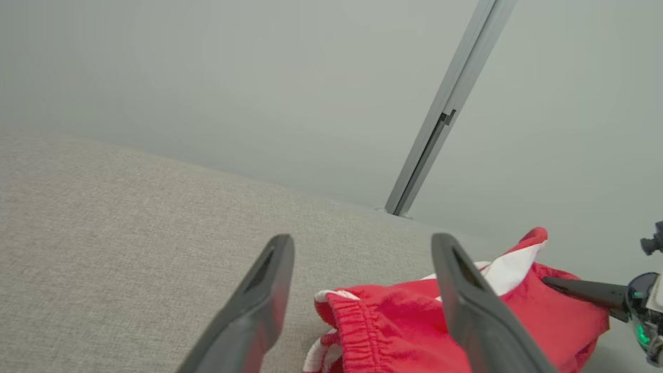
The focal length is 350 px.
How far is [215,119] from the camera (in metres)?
0.692

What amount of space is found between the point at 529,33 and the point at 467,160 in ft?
0.917

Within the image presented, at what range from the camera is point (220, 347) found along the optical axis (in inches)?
2.67

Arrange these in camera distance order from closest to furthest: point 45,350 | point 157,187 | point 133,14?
1. point 45,350
2. point 157,187
3. point 133,14

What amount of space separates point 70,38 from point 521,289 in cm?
75.5

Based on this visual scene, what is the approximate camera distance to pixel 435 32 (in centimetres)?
65.9

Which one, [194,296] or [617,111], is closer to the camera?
[194,296]

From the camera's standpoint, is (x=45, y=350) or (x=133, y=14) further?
(x=133, y=14)

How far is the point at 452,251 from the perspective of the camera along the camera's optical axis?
9.1 cm

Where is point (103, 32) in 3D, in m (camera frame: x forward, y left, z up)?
(0.612, 0.365, 0.248)

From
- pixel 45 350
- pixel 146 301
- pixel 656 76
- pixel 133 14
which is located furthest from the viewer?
pixel 656 76

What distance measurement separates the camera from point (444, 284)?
86 mm

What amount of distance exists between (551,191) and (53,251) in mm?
953

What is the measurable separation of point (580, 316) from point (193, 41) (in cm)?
68.4

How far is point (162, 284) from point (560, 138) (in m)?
0.855

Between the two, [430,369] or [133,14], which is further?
[133,14]

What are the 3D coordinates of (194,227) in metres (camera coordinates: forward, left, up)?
(0.325, 0.123, -0.038)

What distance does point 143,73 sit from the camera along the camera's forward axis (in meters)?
0.646

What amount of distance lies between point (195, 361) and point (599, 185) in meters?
1.052

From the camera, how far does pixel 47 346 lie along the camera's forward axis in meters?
0.194

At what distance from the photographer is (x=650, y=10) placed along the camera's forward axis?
0.655 metres

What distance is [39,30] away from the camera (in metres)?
0.602

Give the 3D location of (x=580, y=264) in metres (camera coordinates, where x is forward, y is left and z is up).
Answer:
(0.938, -0.744, -0.230)
